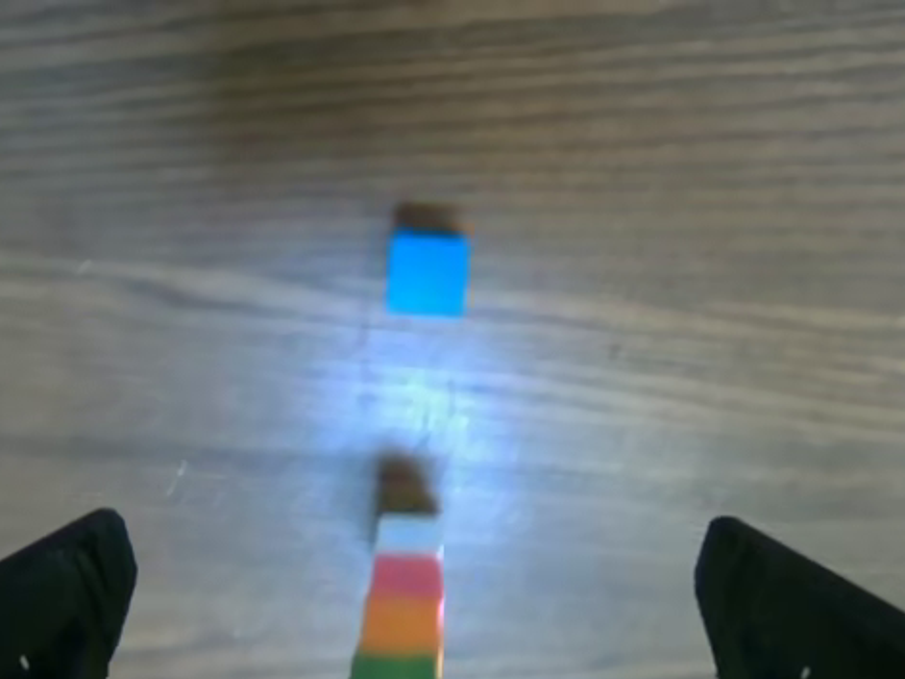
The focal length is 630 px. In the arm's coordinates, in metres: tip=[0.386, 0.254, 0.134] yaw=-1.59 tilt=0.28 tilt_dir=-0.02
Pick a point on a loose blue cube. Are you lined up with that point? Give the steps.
Loose blue cube: pixel (427, 274)
Where the gripper would land: (415, 349)
Gap right in the image ≈ 0.003 m
Gap up in the image ≈ 0.031 m
Image right, in the arm's axes = (cos(yaw), sin(yaw)) = (cos(-1.59), sin(-1.59)) = (-0.019, -1.000)
Image up, in the arm's axes = (-sin(yaw), cos(yaw)) = (1.000, -0.019)
Move = gap right * image right + gap up * image up = 0.003 * (-0.019, -1.000) + 0.031 * (1.000, -0.019) = (0.031, -0.004) m
Target = tip + move = (0.386, 0.254) + (0.031, -0.004) = (0.417, 0.250) m
Length of the move = sqrt(0.031^2 + (-0.004)^2) = 0.031 m
Lined up (within 0.02 m)? 0.031 >= 0.02, so no
